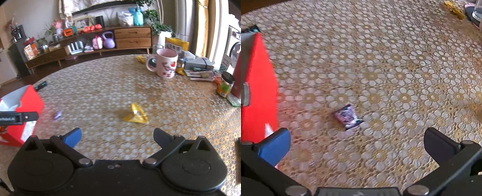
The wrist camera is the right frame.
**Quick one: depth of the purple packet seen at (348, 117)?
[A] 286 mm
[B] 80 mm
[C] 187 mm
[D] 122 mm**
[A]

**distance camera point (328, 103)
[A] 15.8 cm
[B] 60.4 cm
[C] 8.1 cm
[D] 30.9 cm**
[D]

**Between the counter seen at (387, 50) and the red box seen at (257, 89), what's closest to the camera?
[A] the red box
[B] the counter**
[A]

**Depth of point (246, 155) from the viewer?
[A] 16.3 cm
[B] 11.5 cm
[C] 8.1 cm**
[C]

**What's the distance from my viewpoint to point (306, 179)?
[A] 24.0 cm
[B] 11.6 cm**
[A]

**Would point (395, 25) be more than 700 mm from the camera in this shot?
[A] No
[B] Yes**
[A]

